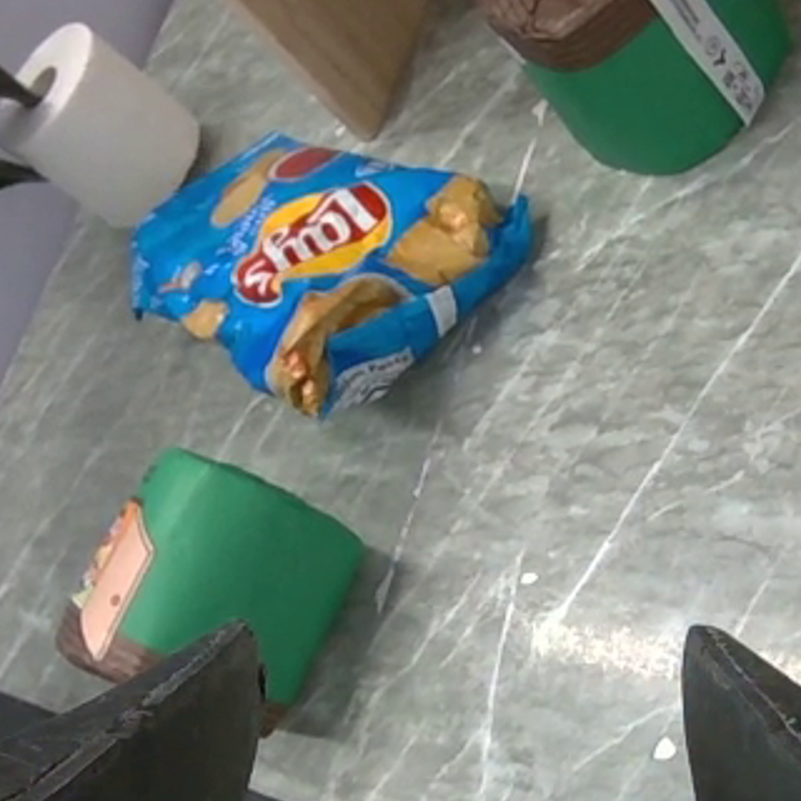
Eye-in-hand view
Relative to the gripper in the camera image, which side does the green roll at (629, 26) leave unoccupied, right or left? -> Left.
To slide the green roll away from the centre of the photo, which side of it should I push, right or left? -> Left.
